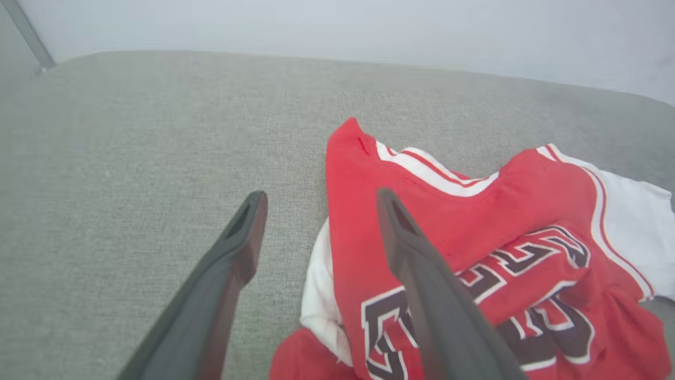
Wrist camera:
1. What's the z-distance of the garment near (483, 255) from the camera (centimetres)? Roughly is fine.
17 centimetres
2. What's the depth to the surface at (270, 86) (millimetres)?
328 millimetres
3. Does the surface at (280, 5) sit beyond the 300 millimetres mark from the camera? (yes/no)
yes
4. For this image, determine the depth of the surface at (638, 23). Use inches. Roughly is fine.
21 inches
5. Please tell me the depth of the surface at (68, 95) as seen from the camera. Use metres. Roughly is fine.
0.29 metres
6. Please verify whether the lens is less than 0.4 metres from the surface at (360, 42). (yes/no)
no
